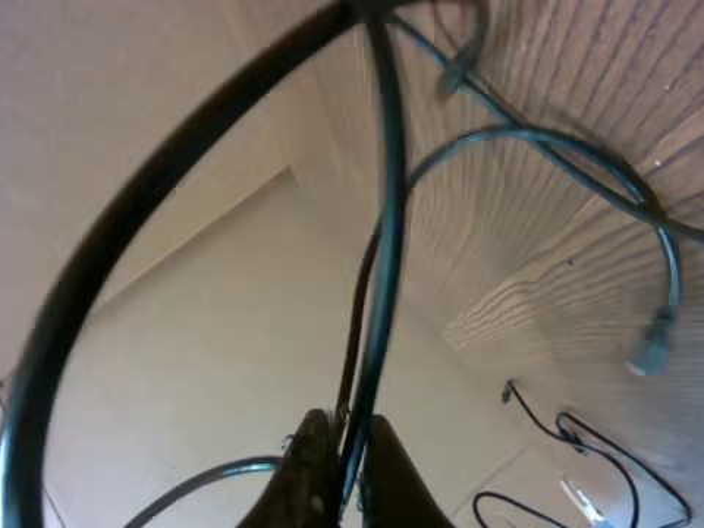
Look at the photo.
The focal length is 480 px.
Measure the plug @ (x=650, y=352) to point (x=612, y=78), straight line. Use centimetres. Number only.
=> 16.2
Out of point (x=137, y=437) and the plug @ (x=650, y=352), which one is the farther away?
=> point (x=137, y=437)
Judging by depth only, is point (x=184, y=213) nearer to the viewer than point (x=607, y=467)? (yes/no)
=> no
